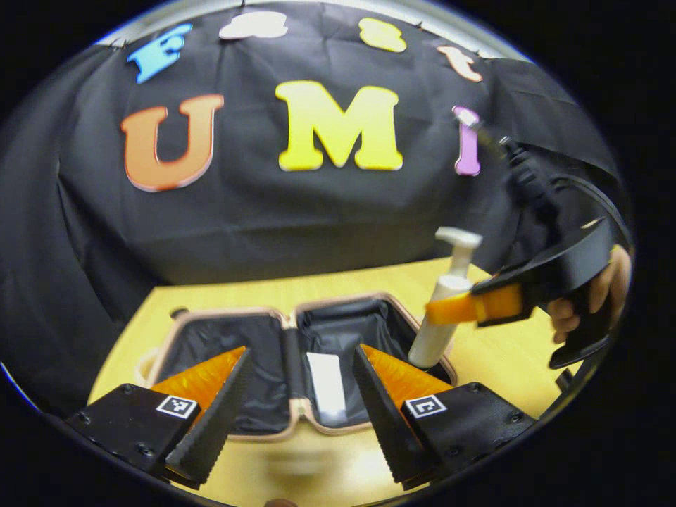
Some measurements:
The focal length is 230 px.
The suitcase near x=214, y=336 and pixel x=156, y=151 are 22.4 in apart.
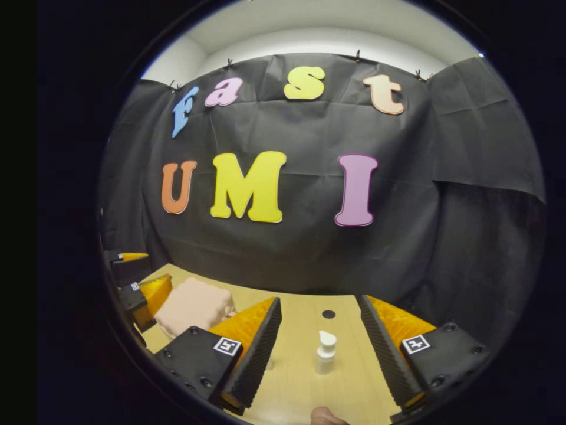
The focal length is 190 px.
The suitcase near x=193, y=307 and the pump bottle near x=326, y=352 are 15.7 in apart.
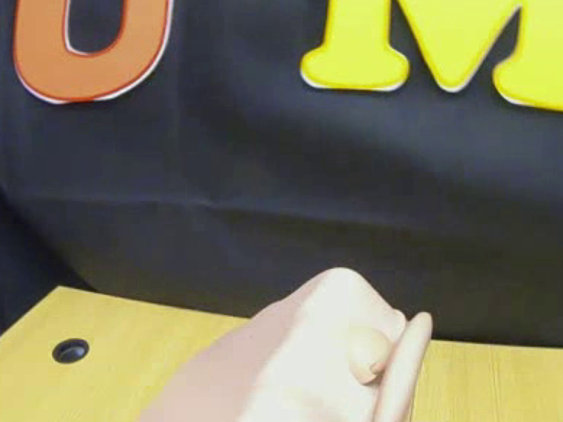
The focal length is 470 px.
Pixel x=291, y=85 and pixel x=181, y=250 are 10.6 in apart.
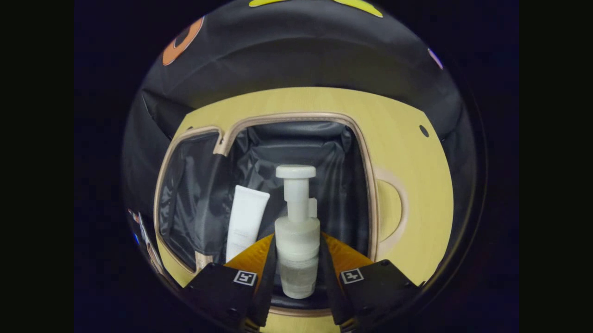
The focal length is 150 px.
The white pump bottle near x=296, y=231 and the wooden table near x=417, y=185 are 11.3 in apart.
